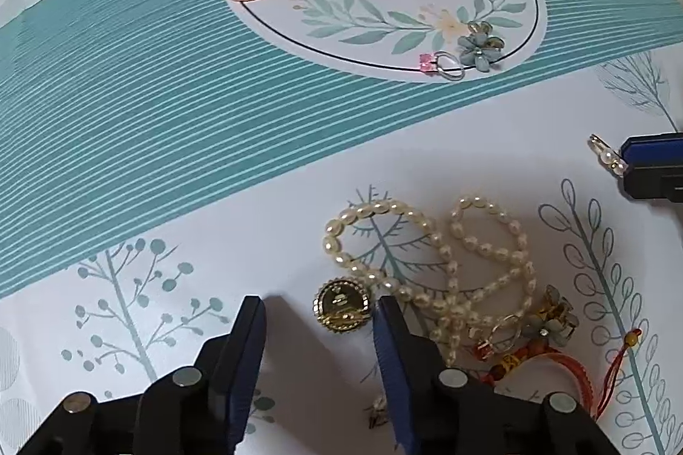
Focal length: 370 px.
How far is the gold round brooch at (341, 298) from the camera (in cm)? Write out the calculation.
Physical span ≈ 2.0 cm
Opposite edges: (341, 278), (341, 333)
Apparent span = 333 − 278 = 55 px
Distance from the camera = focal length × physical span ÷ apparent span = 370 × 2.0 ÷ 55 = 13.5 cm
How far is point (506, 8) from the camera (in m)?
0.17
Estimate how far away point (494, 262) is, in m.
0.13
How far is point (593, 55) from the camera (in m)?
0.16
